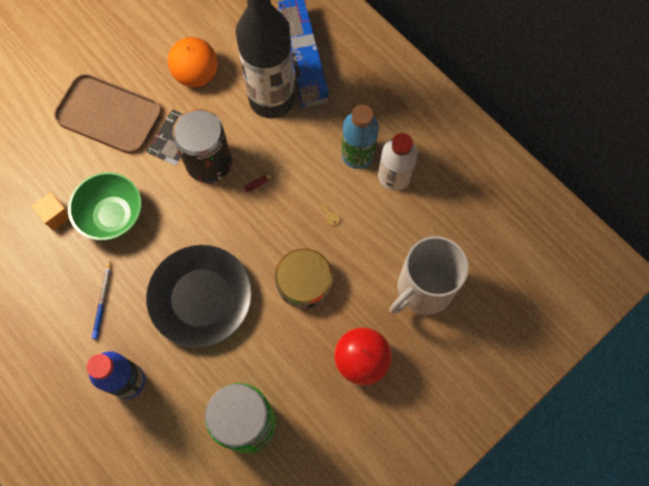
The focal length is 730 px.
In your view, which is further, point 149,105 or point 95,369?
point 149,105

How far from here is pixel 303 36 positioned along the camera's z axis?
1176 mm

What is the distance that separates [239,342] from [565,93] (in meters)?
0.646

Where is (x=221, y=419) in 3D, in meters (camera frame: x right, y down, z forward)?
(-0.126, 0.216, 0.888)

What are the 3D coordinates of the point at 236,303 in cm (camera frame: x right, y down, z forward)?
(-12.9, 8.9, 106.8)

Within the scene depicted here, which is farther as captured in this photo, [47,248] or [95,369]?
[47,248]

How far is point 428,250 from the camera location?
1043 mm

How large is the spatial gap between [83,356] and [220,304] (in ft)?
0.689

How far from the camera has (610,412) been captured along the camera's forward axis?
183.2 cm

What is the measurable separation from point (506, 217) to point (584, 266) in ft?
0.450

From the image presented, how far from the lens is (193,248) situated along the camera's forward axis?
3.556 feet

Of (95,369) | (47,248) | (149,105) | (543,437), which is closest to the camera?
(95,369)

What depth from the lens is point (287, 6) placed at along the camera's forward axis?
47.02 inches

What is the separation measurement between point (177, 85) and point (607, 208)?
77.3 cm

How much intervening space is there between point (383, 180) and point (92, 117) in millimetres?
479

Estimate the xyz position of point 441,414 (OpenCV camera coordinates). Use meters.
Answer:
(0.166, 0.243, 1.028)

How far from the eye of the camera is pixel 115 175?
1.099 meters

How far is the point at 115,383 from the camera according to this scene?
935 mm

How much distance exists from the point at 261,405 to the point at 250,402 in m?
0.013

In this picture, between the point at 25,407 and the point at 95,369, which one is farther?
the point at 25,407

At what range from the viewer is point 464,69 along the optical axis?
4.426 ft

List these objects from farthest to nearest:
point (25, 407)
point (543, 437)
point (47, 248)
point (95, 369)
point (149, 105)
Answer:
point (543, 437) > point (149, 105) > point (47, 248) > point (25, 407) > point (95, 369)

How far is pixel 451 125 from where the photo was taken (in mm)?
1171
